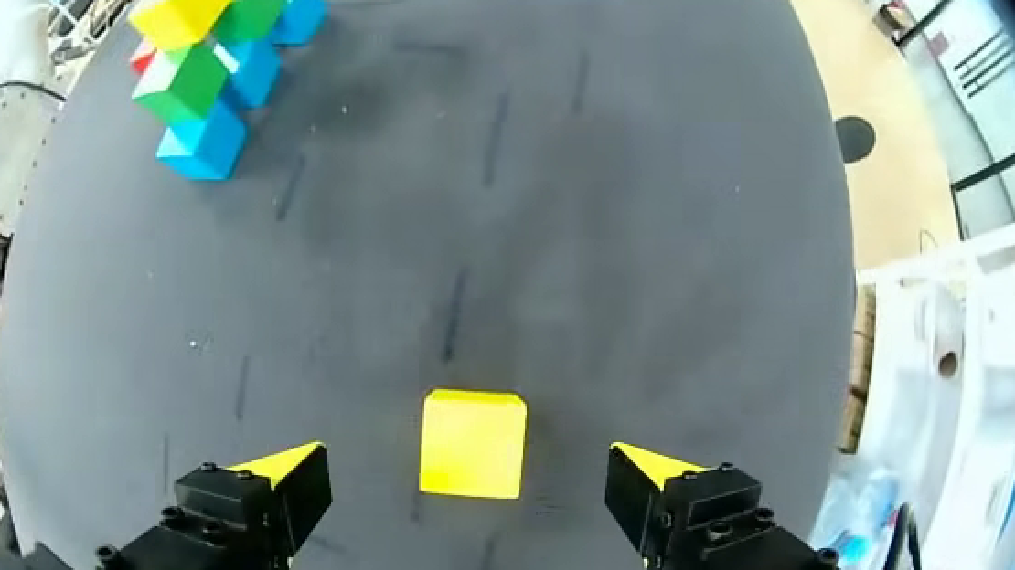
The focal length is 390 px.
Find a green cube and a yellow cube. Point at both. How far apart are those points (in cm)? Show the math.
Green cube: at (240, 26), depth ≈ 11.4 cm
Yellow cube: at (472, 428), depth ≈ 10.7 cm
Difference across the image ≈ 19.8 cm
Depth difference = 11.4 − 10.7 = 0.7 cm
Distance = √(difference across the image² + depth difference²) = √(19.8² + 0.7²) = 19.8 cm
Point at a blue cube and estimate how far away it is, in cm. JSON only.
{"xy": [203, 148], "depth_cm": 12.5}
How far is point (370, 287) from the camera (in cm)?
14.2
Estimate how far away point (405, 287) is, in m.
0.142
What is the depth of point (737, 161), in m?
0.147
